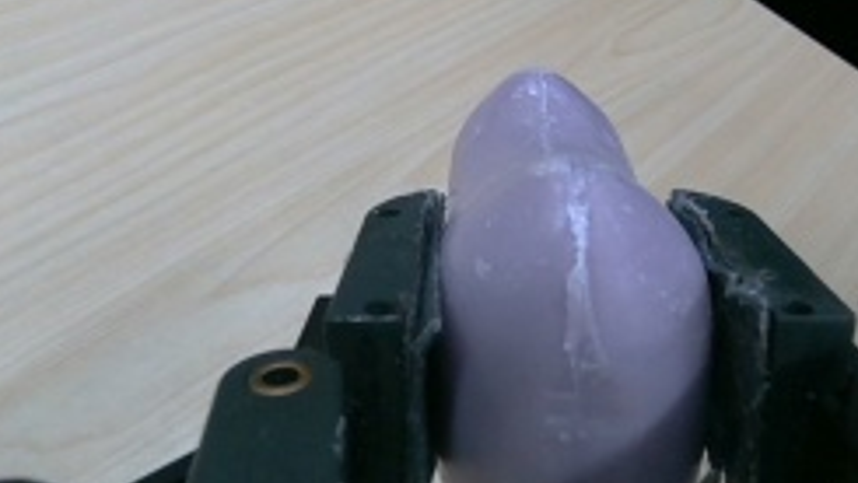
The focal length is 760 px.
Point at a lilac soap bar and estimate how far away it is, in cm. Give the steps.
Position in the image: (572, 274)
Endpoints: (447, 336), (706, 344)
Apparent span = √((706 − 447)² + (344 − 336)²) = 259 px
Physical span ≈ 2.7 cm
Depth = focal length × physical span / apparent span = 760 × 2.7 / 259 = 7.9 cm
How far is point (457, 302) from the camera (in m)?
0.08
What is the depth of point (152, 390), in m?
0.22
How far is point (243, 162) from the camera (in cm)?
28.8
